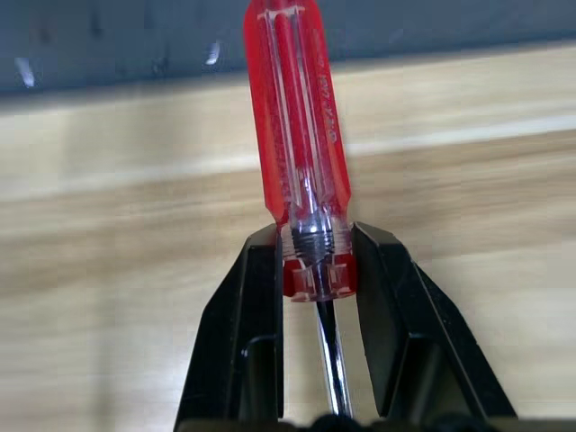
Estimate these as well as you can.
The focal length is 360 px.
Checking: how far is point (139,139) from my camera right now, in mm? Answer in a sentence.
From where the picture was taken, point (139,139) is about 189 millimeters away.
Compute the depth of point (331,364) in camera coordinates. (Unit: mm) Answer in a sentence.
Along the camera's viewing axis, point (331,364) is 99 millimeters out.
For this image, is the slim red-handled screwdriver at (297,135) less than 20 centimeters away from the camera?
Yes
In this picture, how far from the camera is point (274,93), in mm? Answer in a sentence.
In this image, the depth of point (274,93) is roughly 107 millimeters.
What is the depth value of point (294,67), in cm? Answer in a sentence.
The camera sees point (294,67) at a depth of 11 centimeters.
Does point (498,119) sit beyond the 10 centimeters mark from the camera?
Yes
